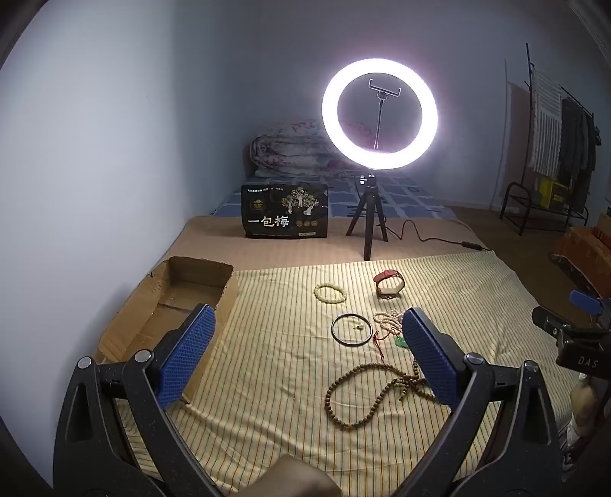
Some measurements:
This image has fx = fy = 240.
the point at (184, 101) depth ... 59.2 centimeters
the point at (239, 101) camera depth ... 107.0 centimeters
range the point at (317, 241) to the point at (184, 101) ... 62.2 centimeters
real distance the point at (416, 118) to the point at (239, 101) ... 100.5 centimeters
